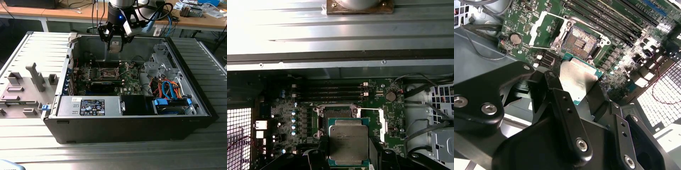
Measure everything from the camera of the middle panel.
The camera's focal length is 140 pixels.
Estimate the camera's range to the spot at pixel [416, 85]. The camera is 31.5cm from the spot at pixel [416, 85].
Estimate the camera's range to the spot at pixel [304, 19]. The camera is 33.4cm from the spot at pixel [304, 19].
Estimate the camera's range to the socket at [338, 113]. The camera is 29.6cm from the socket at [338, 113].
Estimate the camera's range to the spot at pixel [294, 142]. The camera is 29.4cm from the spot at pixel [294, 142].
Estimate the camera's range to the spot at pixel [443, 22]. The camera is 32.4cm from the spot at pixel [443, 22].
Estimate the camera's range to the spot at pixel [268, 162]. The camera is 28.3cm from the spot at pixel [268, 162].
